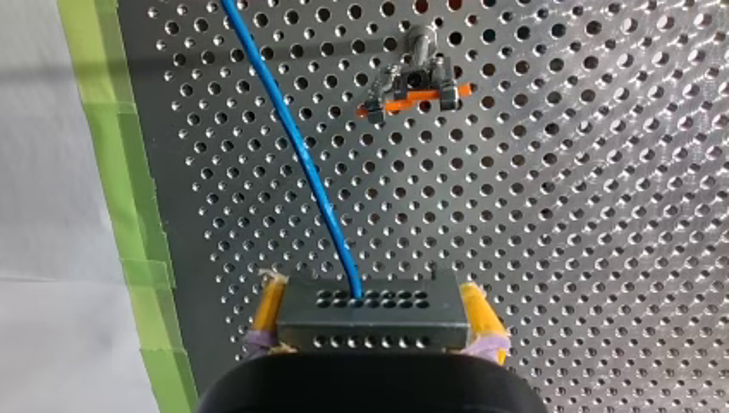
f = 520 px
Depth-wise, which is further back, the spot at pixel x=255, y=90 or the spot at pixel x=6, y=258? the spot at pixel x=6, y=258
Check whether the spot at pixel x=602, y=396 lies at a greater depth than the spot at pixel x=330, y=71. yes
please estimate depth for the spot at pixel x=169, y=372 47.2 centimeters
Say the depth of the spot at pixel x=16, y=143. 39.7 centimeters
Tell me if the spot at pixel x=466, y=42 is nearer to the camera than 50 centimeters. yes
Judging from the image, how far is the spot at pixel x=330, y=71 from the spot at pixel x=602, y=396? 33.2 centimeters
What's the length of the vector from the spot at pixel x=466, y=42 to the spot at pixel x=16, y=143? 34.2 centimeters
